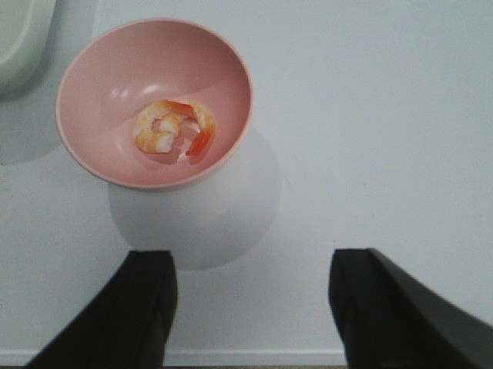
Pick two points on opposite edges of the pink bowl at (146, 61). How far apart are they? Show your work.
Physical size ≈ 13.2 cm
Edges: (56, 104), (251, 104)
Size in pixels = 251 - 56 = 195 px
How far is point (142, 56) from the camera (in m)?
0.300
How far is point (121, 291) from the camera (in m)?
0.098
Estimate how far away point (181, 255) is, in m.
0.287
